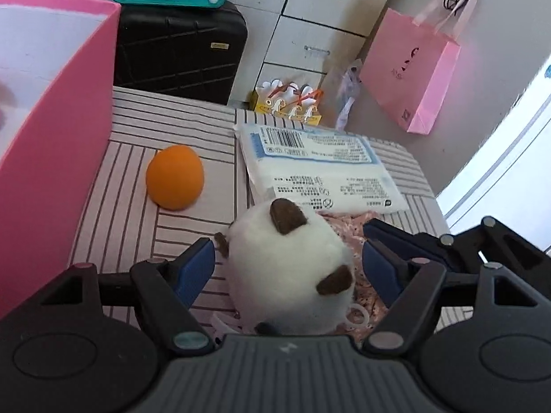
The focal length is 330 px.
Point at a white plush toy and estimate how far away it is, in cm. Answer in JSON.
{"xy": [288, 267], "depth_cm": 15.0}
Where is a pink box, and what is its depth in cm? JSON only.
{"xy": [40, 51], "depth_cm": 18.3}
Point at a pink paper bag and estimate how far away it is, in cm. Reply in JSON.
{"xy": [409, 63], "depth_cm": 82.0}
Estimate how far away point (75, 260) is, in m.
0.167
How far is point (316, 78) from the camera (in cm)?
122.7
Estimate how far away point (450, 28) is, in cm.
74.7
